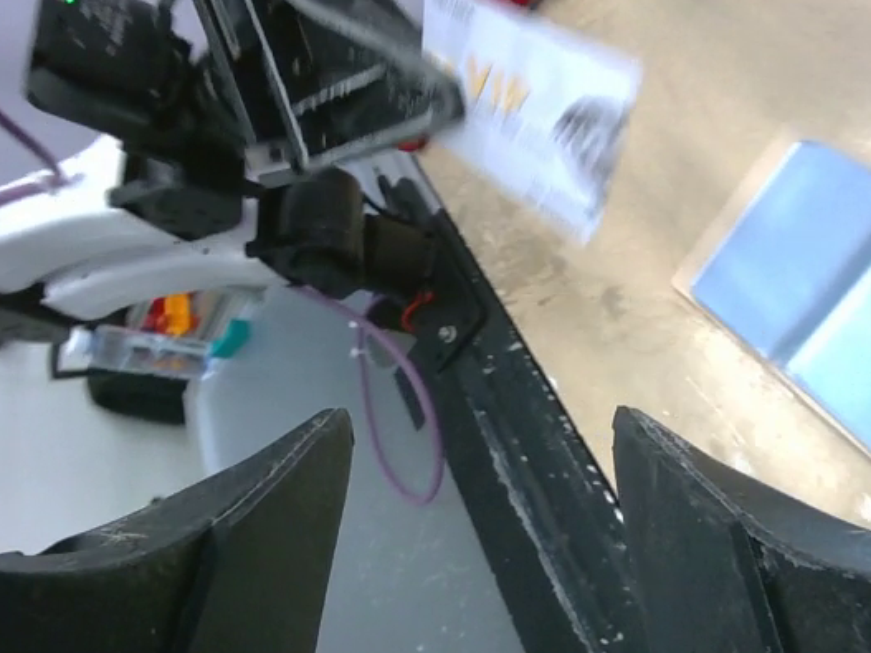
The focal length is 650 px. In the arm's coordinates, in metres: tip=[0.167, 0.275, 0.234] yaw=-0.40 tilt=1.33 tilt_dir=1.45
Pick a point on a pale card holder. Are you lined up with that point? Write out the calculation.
Pale card holder: pixel (840, 271)
Spot straight below the gripper: (855, 487)
Error right in the picture ≈ 0.016 m, ignoring height (the point only appears left of the landing spot because of the viewpoint)
Error up in the picture ≈ 0.094 m
Picture right, in the arm's axes = (cos(yaw), sin(yaw)) = (cos(-0.40), sin(-0.40)) = (0.921, -0.389)
Picture up, in the arm's axes = (-sin(yaw), cos(yaw)) = (0.389, 0.921)
Move = error right * picture right + error up * picture up = 0.016 * (0.921, -0.389) + 0.094 * (0.389, 0.921) = (0.051, 0.080) m
Goal = tip + move = (0.167, 0.275) + (0.051, 0.080) = (0.218, 0.355) m
Distance to move = sqrt(0.051^2 + 0.080^2) = 0.095 m
Lined up (within 0.02 m)? 0.095 >= 0.02, so no
